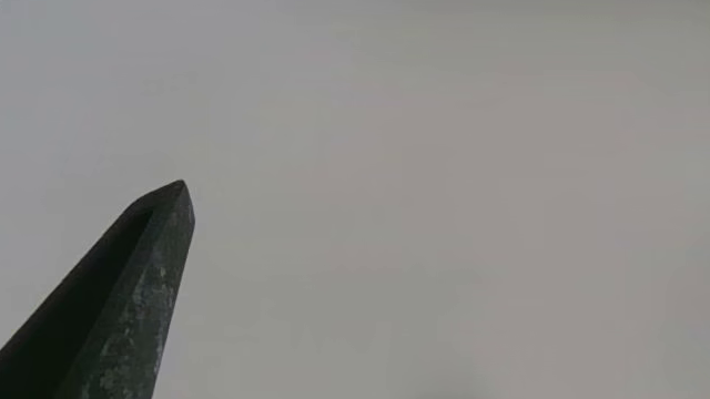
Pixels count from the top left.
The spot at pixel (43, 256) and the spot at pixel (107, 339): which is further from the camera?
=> spot at pixel (43, 256)
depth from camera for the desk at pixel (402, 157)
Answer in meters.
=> 0.293
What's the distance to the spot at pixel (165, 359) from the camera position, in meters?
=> 0.224
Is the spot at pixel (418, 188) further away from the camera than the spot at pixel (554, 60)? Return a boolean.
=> false
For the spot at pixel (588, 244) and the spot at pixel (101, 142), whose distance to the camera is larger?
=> spot at pixel (101, 142)
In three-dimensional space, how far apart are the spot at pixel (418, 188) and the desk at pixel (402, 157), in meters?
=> 0.021
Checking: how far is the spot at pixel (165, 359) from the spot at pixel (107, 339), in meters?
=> 0.145
